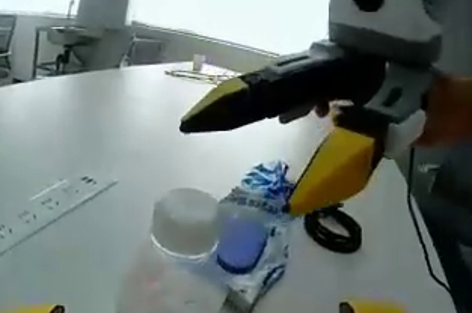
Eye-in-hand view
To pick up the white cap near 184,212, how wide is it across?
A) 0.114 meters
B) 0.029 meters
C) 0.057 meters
B
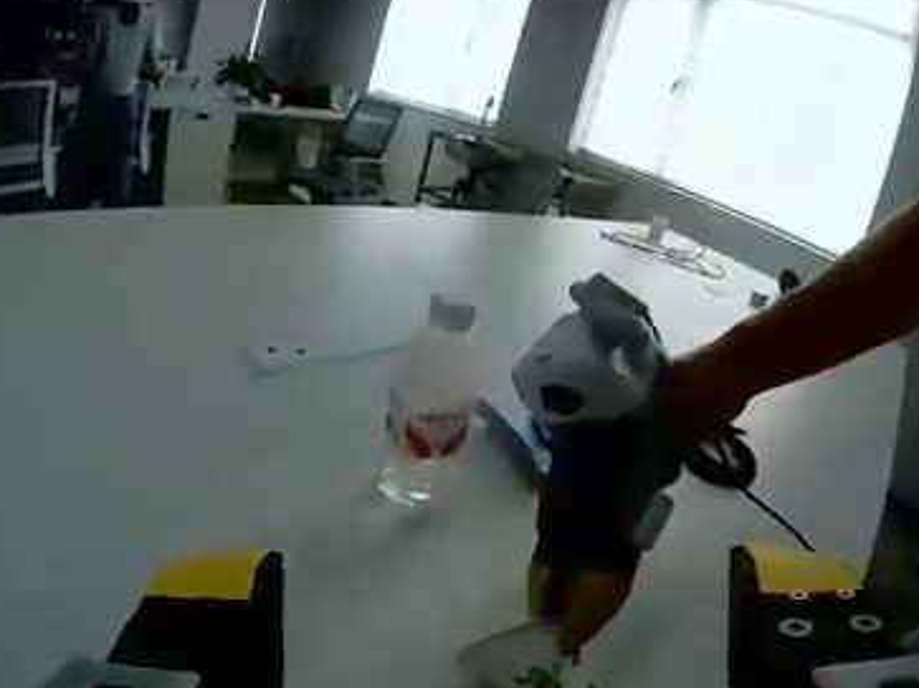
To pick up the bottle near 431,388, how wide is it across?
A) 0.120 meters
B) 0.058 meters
B
